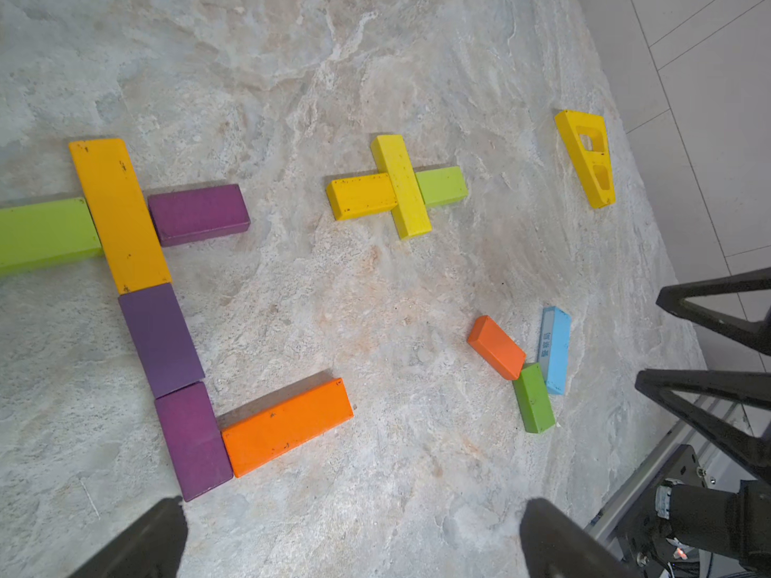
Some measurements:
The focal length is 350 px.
Please estimate how far the orange block at [279, 429] lies from the purple side block at [198, 213]. Reply in plain English.
141 mm

Whats the length of the orange block at [279, 429]
Reply in plain English.
It's 84 mm long.

How wide is the orange block at [279, 429] from the gripper's point of view? Reply in plain English.
The orange block at [279, 429]: about 28 mm.

To pick up the purple side block at [198, 213], how wide is it across? Reply in plain English.
Maybe 31 mm.

How long is the yellow-orange block at [111, 186] in reality? Reply in plain English.
I'd put the yellow-orange block at [111, 186] at 88 mm.

Report the depth value at the orange block at [279, 429]. Reply in plain English.
Roughly 229 mm.

Camera distance of the light blue block at [554, 343]? Reply in plain English.
The camera is 373 mm from the light blue block at [554, 343].

